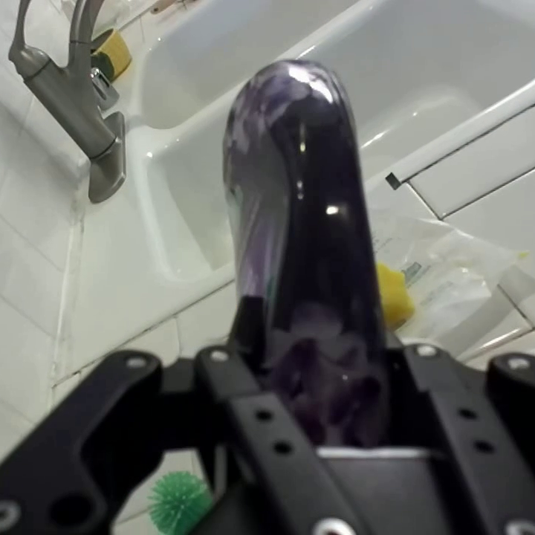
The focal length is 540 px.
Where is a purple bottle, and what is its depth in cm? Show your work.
Location: (290, 147)
Edges: (236, 266), (371, 246)
Size in the image = sqrt((371 - 236)^2 + (266 - 246)^2) = 136 px
Physical size: about 4.1 cm
Depth = focal length * physical size / size in the image = 540 * 4.1 / 136 = 16.3 cm
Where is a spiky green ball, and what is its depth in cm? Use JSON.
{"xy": [181, 500], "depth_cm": 31.8}
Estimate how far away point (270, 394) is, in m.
0.10
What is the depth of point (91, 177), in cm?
82.7
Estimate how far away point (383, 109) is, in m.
0.82
